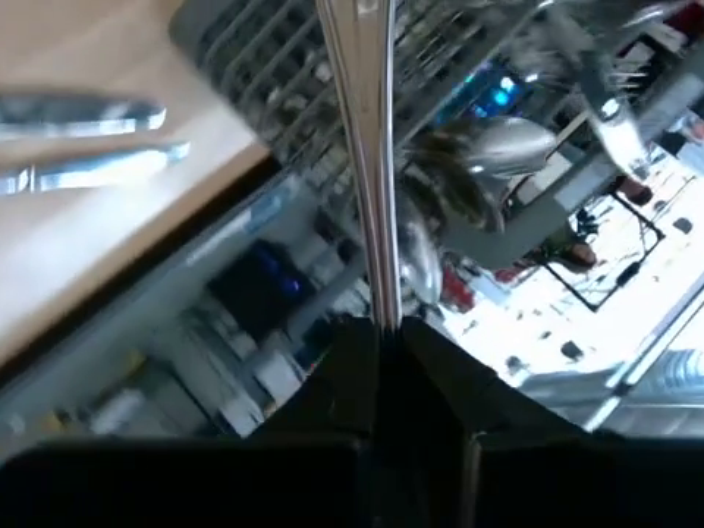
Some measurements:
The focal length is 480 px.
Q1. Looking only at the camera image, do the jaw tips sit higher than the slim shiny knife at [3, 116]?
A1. No

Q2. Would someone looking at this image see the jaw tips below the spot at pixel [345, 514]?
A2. No

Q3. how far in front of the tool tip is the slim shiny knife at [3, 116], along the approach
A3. 12.0 centimetres

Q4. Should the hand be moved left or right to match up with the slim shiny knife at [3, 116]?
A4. Left

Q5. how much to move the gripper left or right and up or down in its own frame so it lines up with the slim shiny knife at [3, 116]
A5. Left: 15.5 centimetres, up: 4.3 centimetres

